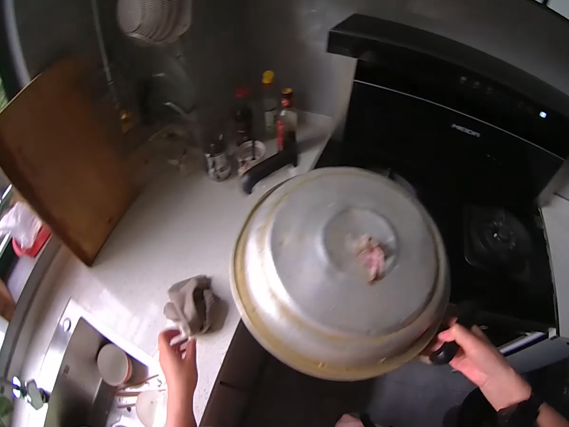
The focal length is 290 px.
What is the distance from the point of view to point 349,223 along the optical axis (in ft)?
1.16

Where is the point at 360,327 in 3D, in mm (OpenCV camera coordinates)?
(80, 126, 296)

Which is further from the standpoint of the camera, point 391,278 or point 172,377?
point 172,377

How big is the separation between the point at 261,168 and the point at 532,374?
2172 millimetres

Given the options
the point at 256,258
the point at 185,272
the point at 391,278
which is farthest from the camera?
the point at 185,272

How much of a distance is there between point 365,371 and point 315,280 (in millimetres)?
142

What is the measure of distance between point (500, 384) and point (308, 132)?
1009 mm

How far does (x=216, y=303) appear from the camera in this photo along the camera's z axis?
0.64m

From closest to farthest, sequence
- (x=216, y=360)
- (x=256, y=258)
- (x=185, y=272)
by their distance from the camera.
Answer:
(x=256, y=258) → (x=216, y=360) → (x=185, y=272)

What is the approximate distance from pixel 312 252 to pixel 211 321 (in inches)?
16.06

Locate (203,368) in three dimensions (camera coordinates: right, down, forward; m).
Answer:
(-0.203, 0.344, 0.585)

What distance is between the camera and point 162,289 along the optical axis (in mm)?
703

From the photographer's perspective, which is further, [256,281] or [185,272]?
[185,272]

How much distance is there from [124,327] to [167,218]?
0.34m

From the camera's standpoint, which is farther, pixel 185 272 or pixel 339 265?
pixel 185 272

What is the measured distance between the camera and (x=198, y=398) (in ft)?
1.77

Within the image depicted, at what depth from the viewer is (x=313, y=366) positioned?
1.069 ft

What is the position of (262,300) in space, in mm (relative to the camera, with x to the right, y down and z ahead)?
(-29, 101, 335)

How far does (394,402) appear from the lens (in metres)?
1.07

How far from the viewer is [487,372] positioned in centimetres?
25.5

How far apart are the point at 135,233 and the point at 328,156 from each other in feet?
2.26

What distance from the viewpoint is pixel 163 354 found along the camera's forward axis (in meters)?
0.41

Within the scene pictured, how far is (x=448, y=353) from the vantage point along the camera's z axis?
29.1cm
